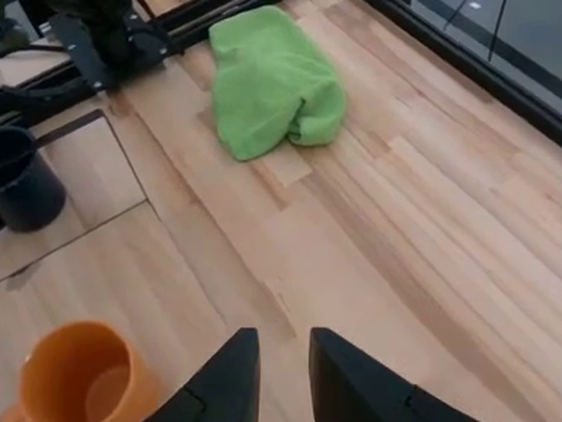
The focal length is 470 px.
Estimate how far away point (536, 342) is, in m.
0.45
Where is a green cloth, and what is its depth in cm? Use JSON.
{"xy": [280, 99], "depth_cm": 58.2}
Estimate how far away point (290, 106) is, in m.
0.57
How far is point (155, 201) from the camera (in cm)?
58.4
